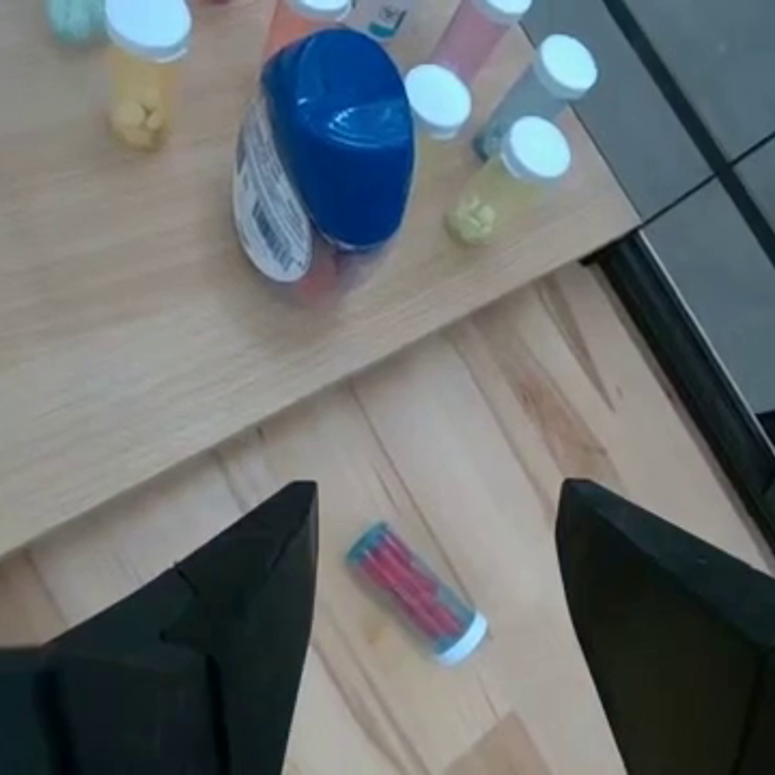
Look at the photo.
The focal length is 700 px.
1. Reply with right or left: which side of the red-filled vial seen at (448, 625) is the pale yellow white-capped bottle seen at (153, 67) on in the image? Answer in JSON.
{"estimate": "left"}
2. Is the red-filled vial narrow enough for the fingers, given they open to 0.051 meters? Answer in JSON.
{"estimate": true}
3. With the red-filled vial as the fixed target, is the pale yellow white-capped bottle moved down or up in the image? Answer in JSON.
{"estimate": "down"}
